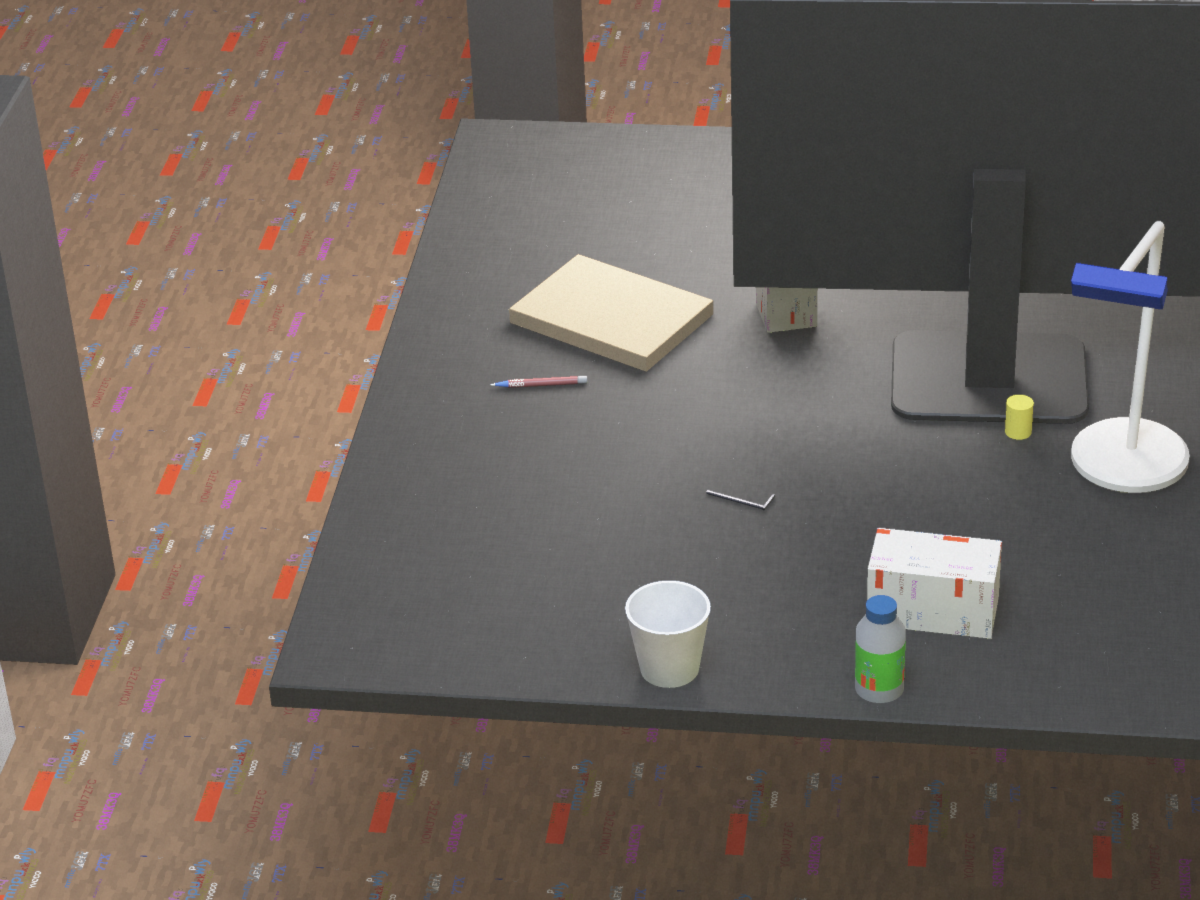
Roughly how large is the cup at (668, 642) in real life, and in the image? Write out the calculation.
Real size ≈ 10.6 cm
Edge pixels: (668, 581), (668, 687)
Size in the image = 687 - 581 = 106 px
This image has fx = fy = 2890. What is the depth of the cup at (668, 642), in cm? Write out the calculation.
Distance = focal length * real size / size in the image = 2890 * 10.6 / 106 = 289.0 cm
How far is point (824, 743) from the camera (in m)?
3.867
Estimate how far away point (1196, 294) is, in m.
3.199
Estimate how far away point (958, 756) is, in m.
3.837
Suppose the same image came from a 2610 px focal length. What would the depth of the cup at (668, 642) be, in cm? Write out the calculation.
Distance = focal length * real size / size in the image = 2610 * 10.6 / 106 = 261.0 cm
